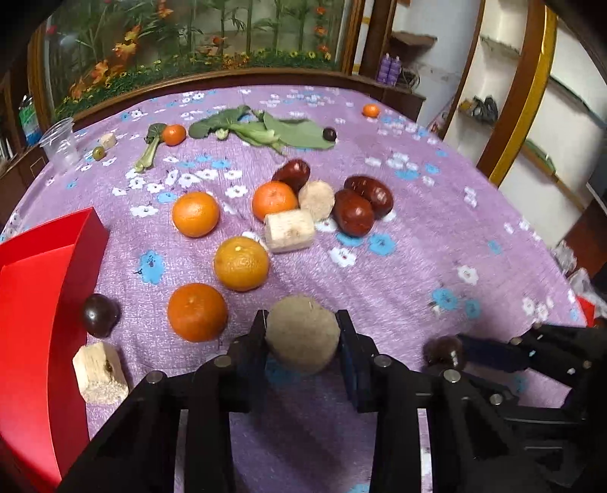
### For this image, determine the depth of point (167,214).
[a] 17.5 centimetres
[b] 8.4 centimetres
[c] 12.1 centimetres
[a] 17.5 centimetres

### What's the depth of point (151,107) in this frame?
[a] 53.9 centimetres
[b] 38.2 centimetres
[b] 38.2 centimetres

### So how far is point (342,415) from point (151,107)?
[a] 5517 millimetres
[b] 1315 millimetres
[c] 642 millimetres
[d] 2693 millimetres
[c] 642 millimetres

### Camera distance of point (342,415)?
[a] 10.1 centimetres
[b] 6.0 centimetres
[a] 10.1 centimetres

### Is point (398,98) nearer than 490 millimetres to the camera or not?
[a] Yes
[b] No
[b] No

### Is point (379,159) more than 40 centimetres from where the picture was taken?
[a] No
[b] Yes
[a] No

